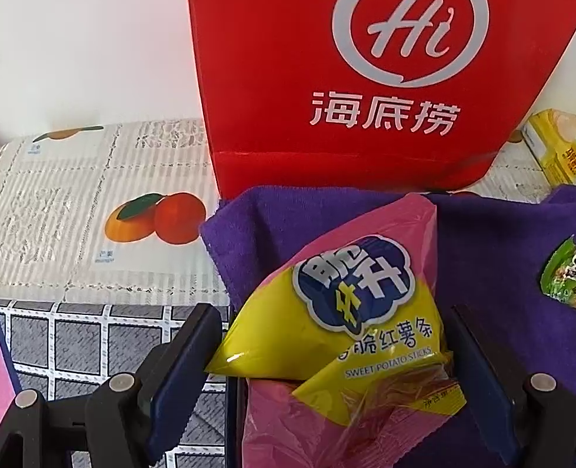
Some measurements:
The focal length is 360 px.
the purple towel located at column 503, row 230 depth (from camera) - 24.7 centimeters
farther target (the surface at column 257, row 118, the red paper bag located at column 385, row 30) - the surface at column 257, row 118
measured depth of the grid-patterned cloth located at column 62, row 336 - 20.3 centimeters
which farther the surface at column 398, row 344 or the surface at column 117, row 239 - the surface at column 117, row 239
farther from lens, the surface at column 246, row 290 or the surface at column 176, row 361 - the surface at column 246, row 290
